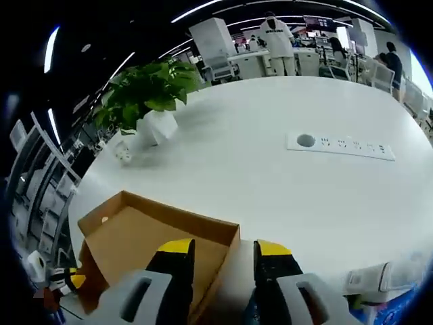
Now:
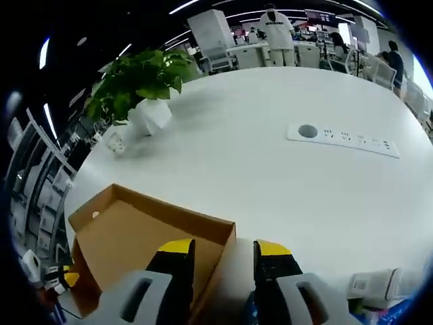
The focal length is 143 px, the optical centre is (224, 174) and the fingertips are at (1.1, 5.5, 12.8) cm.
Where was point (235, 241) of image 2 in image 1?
[239, 243]
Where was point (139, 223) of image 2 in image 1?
[149, 228]
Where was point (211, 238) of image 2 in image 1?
[217, 240]
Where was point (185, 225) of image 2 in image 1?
[198, 230]
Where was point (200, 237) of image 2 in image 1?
[206, 239]
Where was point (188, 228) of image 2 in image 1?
[200, 232]
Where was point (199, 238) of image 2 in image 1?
[206, 240]
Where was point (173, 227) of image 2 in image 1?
[182, 231]
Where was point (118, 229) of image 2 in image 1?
[128, 233]
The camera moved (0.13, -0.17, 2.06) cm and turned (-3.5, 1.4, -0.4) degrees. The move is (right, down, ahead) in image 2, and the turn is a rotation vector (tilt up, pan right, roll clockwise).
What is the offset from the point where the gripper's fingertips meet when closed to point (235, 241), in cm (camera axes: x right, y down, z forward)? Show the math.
Same point in image 1: (239, 243)
Lens distortion: small
Corrected for the turn = (239, 243) rotated by (3.5, -1.4, 0.4) degrees = (235, 232)
Disparity in y = 232 - 241 = -9 px, too small to triangulate
Depth by eye ≈ 16.3 cm
Right of the camera ≈ 1.4 cm
Down from the camera ≈ 8.3 cm
From the fingertips = (right, down, depth) - fingertips = (1.4, 8.3, 16.3) - (1.1, 5.5, 12.8) = (0.3, 2.8, 3.5) cm
If I closed now, would that point be between the fingertips? no
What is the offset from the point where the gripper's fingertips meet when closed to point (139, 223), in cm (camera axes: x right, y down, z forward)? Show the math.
Same point in image 1: (149, 228)
Lens distortion: too large to triangulate
Depth by eye ≈ 21.0 cm
Right of the camera ≈ -14.9 cm
Down from the camera ≈ 8.6 cm
From the fingertips = (right, down, depth) - fingertips = (-14.9, 8.6, 21.0) - (1.1, 5.5, 12.8) = (-16.0, 3.1, 8.2) cm
If I closed now, would that point be between the fingertips? no
